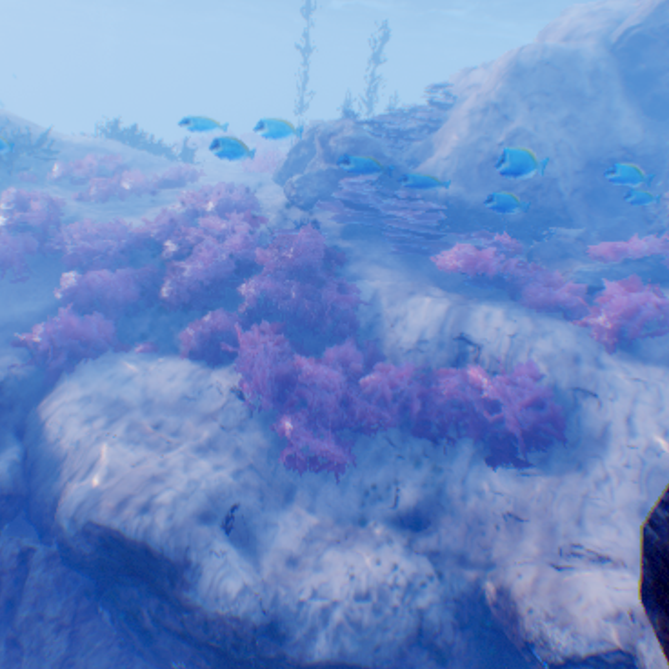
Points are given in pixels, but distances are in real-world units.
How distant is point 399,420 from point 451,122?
26.0 ft

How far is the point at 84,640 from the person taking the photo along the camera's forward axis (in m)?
8.10

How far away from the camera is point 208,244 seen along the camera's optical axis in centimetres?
1129

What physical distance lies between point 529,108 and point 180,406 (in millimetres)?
10162

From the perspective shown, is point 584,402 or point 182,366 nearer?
point 584,402

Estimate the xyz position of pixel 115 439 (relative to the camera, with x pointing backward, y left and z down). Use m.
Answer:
(-8.15, 3.08, 1.40)

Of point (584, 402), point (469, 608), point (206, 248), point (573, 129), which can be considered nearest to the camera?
point (469, 608)

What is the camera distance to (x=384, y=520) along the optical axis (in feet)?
26.6

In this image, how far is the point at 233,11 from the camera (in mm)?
48229

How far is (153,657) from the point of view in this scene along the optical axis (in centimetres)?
764

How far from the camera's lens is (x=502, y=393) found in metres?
8.81

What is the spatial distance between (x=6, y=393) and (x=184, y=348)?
9.50ft

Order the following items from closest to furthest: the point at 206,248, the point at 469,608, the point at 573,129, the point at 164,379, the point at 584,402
the point at 469,608 → the point at 584,402 → the point at 164,379 → the point at 206,248 → the point at 573,129

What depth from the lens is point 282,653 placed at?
21.1ft

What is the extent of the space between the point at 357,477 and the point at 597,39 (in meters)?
12.8

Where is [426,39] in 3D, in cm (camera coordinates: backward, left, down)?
(-5405, -893, -2894)

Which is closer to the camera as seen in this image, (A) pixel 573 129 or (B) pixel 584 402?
(B) pixel 584 402

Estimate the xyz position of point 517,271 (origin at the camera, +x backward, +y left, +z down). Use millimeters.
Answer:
(-11156, -3337, -1254)

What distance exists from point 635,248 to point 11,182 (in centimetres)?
1370

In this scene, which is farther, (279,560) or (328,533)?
(328,533)

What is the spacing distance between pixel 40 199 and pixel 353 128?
747 centimetres

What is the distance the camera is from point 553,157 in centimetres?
1267

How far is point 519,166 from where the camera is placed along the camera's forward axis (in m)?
7.93
